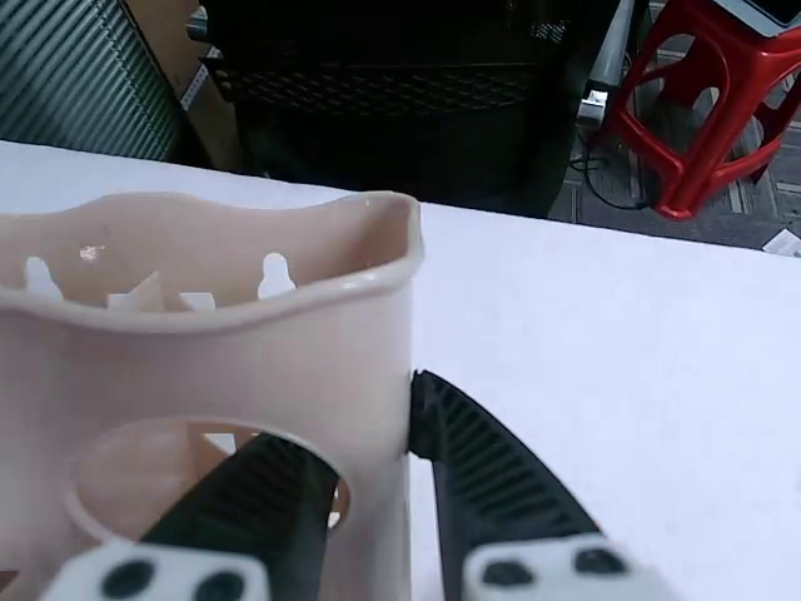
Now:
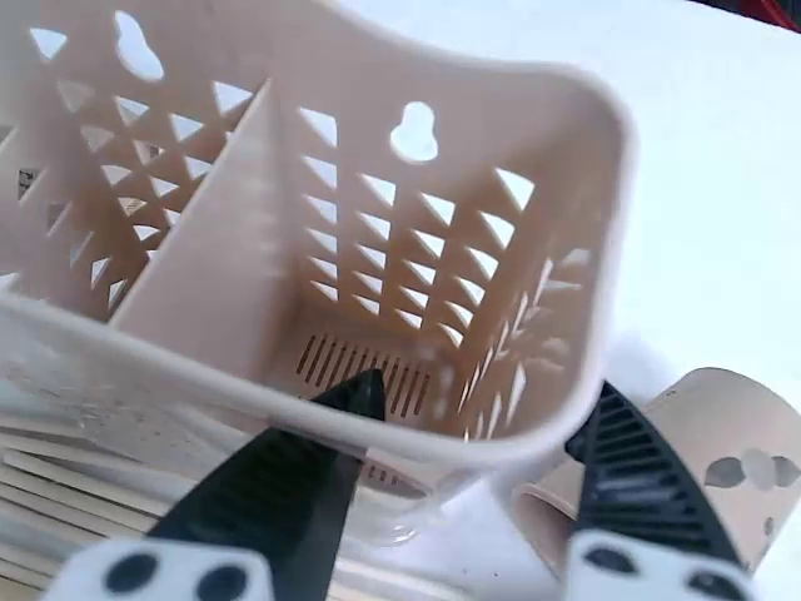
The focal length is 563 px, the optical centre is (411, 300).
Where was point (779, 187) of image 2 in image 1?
[614, 359]
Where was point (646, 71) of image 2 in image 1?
[498, 286]
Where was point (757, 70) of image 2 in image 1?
[582, 269]
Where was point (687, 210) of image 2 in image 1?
[547, 392]
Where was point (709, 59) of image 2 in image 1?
[543, 268]
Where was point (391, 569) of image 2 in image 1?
out of view
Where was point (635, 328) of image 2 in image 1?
hidden
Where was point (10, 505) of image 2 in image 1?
out of view
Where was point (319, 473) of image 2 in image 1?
on the gripper
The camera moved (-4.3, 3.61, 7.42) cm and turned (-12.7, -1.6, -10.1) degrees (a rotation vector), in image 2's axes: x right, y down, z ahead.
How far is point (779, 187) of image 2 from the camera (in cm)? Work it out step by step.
Match in image 1: (614, 359)
Lens distortion: small
Corrected for the turn = (614, 359) rotated by (12.7, 1.6, 10.1) degrees = (628, 271)
Disparity in x = 628 - 779 = -151 px
Pixels from centre = 628 - 411 = 217 px
Depth = (focal length * move right - pixels from centre * move ahead) / disparity = (563 * (-4.3) - 217 * 7.42) / (-151) = (-2420.9 - 1610.14) / (-151) = -4031.04 / (-151) = 26.7 cm
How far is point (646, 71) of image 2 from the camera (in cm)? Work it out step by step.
Match in image 1: (498, 286)
Lens distortion: small
Corrected for the turn = (498, 286) rotated by (12.7, 1.6, 10.1) degrees = (529, 176)
Disparity in x = 529 - 646 = -117 px
Pixels from centre = 529 - 411 = 118 px
Depth = (focal length * move right - pixels from centre * move ahead) / disparity = (563 * (-4.3) - 118 * 7.42) / (-117) = (-2420.9 - 875.56) / (-117) = -3296.46 / (-117) = 28.2 cm
